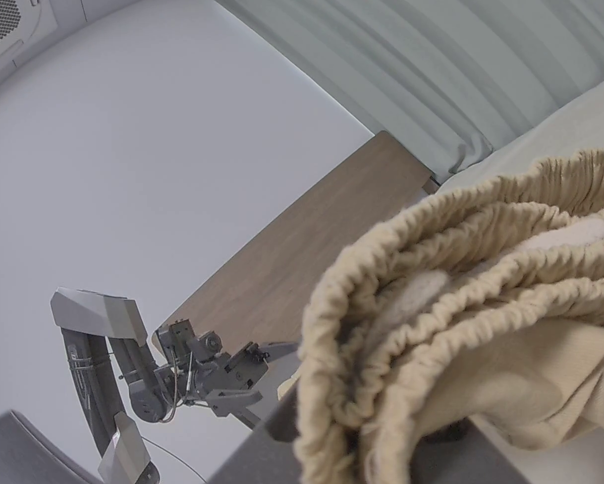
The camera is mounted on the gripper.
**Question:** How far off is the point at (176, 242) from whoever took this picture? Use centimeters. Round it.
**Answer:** Close to 105 cm.

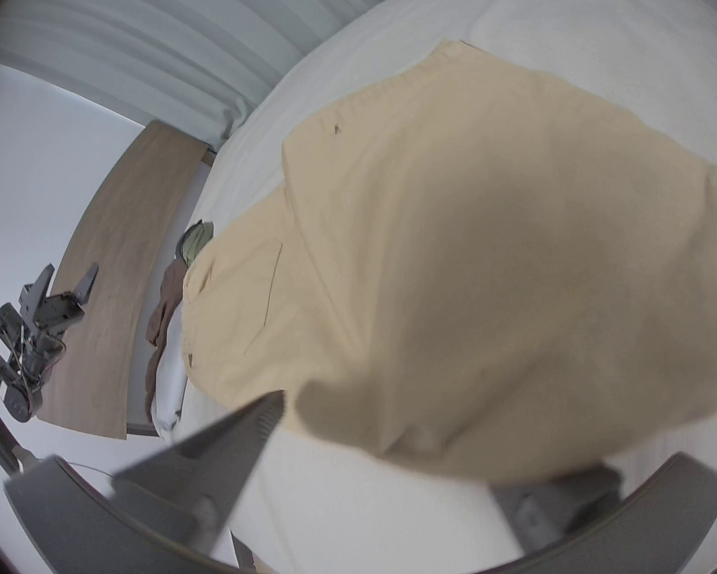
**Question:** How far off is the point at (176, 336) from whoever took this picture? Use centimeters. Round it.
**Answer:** Close to 37 cm.

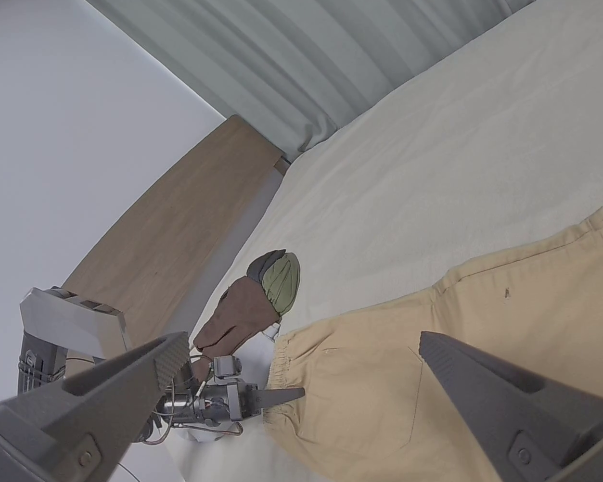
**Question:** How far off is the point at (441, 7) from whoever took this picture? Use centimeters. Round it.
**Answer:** Close to 64 cm.

